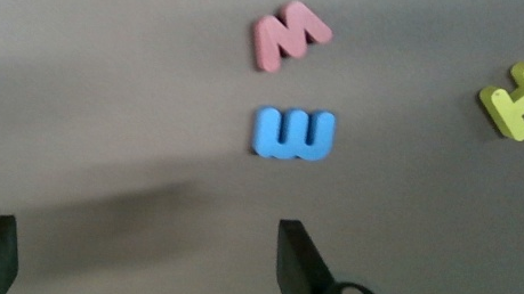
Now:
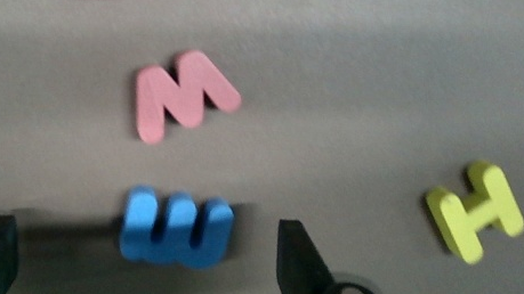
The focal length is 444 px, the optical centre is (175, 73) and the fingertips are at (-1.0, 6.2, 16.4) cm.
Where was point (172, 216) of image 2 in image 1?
[291, 124]
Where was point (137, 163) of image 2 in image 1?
[261, 88]
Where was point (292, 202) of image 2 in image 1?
[375, 107]
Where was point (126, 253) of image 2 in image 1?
[260, 153]
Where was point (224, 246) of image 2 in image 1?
[331, 143]
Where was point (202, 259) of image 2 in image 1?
[316, 153]
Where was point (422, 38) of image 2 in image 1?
out of view
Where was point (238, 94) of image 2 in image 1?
[329, 29]
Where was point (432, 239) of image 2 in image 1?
[487, 127]
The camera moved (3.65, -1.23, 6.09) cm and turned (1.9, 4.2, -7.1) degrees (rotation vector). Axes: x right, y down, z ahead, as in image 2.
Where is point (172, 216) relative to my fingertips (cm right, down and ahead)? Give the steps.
Match in image 1: (291, 124)
Lens distortion: small
With the camera's turn undone = (291, 124) rotated by (-1.9, -4.2, 7.1) degrees = (249, 150)
Shift in x = 249 - 172 = 77 px
Pixels from centre = 249 - 175 = 74 px
Depth = (focal length × move right - pixels from centre × move ahead) / shift = (444 × 3.65 - 74 × 6.09) / 77 = (1620.6 - 450.66) / 77 = 1169.94 / 77 = 15.2 cm
Right of the camera = (x - centre x) × depth / focal length = (172 - 175) × 15.2 / 444 = -0.1 cm
Down from the camera = (y - centre y) × depth / focal length = (216 - 73) × 15.2 / 444 = 4.9 cm
From the fingertips = (right, down, depth) - fingertips = (-0.1, 4.9, 15.2) - (-1.0, 6.2, 16.4) = (0.9, -1.3, -1.2) cm
Is that point where the fingertips would close? maybe
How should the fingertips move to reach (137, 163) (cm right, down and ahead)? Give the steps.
Match in image 1: (261, 88)
Lens distortion: small
With the camera's turn undone = (261, 88) rotated by (-1.9, -4.2, 7.1) degrees = (224, 111)
Shift in x = 224 - 137 = 87 px
Pixels from centre = 224 - 175 = 49 px
Depth = (focal length × move right - pixels from centre × move ahead) / shift = (444 × 3.65 - 49 × 6.09) / 87 = (1620.6 - 298.41) / 87 = 1322.19 / 87 = 15.2 cm
Right of the camera = (x - centre x) × depth / focal length = (137 - 175) × 15.2 / 444 = -1.3 cm
Down from the camera = (y - centre y) × depth / focal length = (163 - 73) × 15.2 / 444 = 3.1 cm
From the fingertips = (right, down, depth) - fingertips = (-1.3, 3.1, 15.2) - (-1.0, 6.2, 16.4) = (-0.3, -3.1, -1.2) cm
Is that point where the fingertips would close? no
